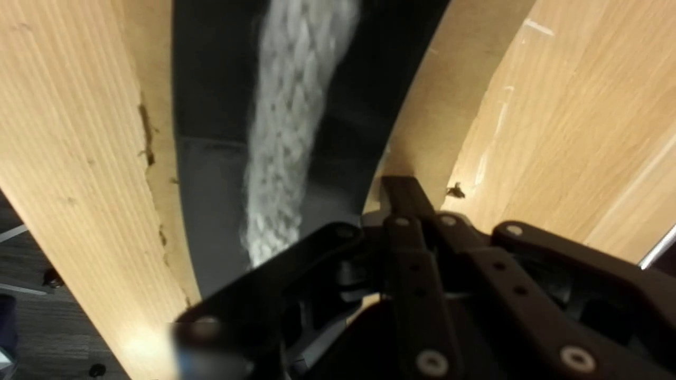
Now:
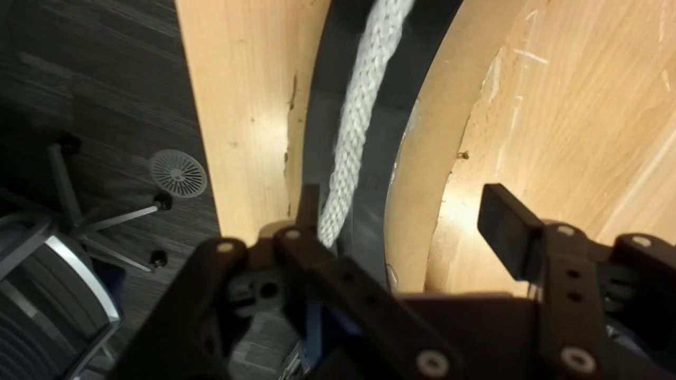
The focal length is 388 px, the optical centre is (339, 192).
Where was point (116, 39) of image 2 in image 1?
out of view
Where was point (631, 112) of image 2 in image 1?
[649, 95]
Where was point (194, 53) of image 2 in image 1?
out of view
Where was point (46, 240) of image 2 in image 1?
out of view
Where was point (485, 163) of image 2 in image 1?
[459, 179]
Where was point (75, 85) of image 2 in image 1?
out of view
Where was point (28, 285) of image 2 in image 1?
out of view
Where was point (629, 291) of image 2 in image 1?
on the gripper
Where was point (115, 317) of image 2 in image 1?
[4, 364]
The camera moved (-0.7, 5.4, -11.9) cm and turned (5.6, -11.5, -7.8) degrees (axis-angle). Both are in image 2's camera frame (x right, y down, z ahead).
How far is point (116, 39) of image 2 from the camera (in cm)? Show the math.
Same point in image 1: out of view, so can't triangulate
Depth by eye ≈ 124.2 cm
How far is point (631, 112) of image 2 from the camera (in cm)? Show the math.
Same point in image 1: (649, 95)
Lens distortion: small
Corrected for the turn = (649, 95) rotated by (-5.6, 11.5, 7.8) degrees = (807, 175)
Disparity in x = 807 − 631 = 176 px
Pixels from centre = 807 − 339 = 468 px
Depth = (focal length × move right − pixels from centre × move ahead) ÷ disparity = (388 × (-0.7) − 468 × (-11.9)) ÷ 176 = (-271.6 − (-5569.2)) ÷ 176 = 5297.6 ÷ 176 = 30.1 cm
